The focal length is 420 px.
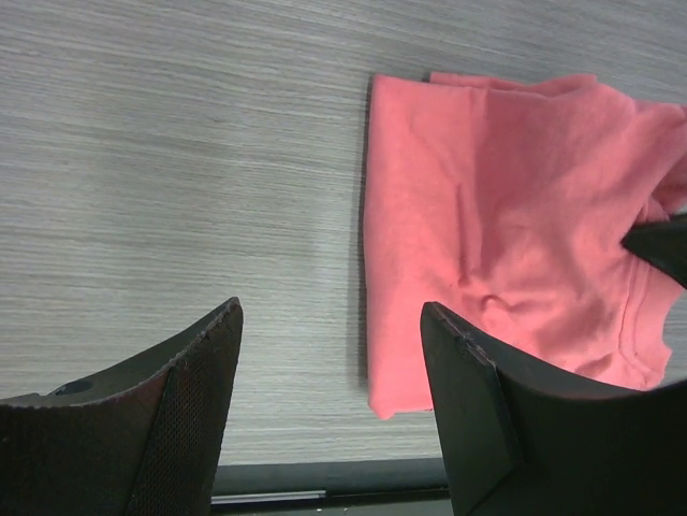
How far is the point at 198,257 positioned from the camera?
0.285m

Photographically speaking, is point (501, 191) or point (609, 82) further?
point (609, 82)

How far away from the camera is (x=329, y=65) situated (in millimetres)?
287

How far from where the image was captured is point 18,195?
25.3cm

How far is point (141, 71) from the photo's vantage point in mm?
260

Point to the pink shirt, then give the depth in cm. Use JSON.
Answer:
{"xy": [505, 215], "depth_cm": 28.0}

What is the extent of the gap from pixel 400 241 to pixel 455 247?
0.145 ft

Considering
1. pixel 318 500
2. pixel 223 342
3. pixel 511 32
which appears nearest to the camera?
pixel 223 342

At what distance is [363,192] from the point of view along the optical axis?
307 millimetres

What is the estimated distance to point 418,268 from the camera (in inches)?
11.56

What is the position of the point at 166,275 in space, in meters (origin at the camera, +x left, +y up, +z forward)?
(0.119, -0.010, 0.282)

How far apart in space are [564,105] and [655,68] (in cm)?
19.0

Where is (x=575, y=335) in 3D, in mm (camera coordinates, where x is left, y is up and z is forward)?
(-143, -47, 259)

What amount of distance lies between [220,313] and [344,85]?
215mm

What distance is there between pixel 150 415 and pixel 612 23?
423 millimetres

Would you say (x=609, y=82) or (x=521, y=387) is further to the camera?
(x=609, y=82)

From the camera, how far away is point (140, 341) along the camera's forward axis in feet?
0.931

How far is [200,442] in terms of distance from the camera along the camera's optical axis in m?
0.103
